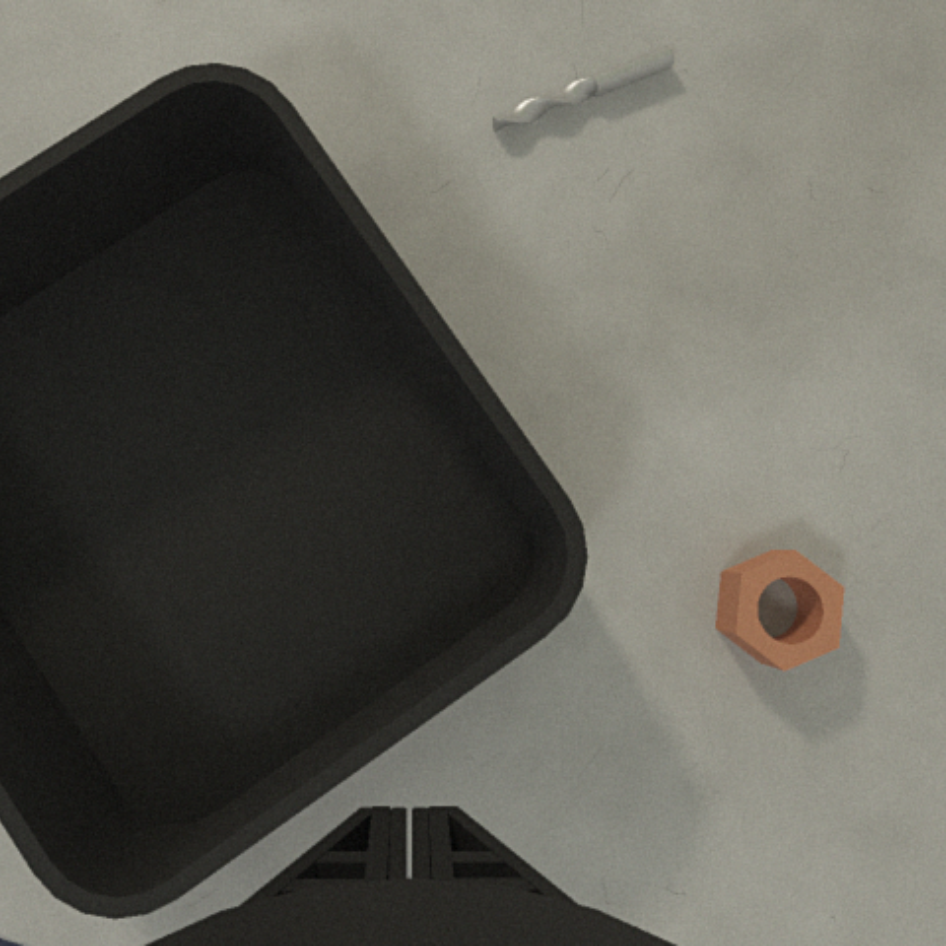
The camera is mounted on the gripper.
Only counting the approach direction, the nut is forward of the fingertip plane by 5.5 in.
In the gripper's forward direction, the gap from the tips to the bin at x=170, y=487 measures 5.9 in.
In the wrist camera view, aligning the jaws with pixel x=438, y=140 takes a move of 0.4 in to the right and 6.1 in up.
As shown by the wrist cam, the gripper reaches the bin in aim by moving up.
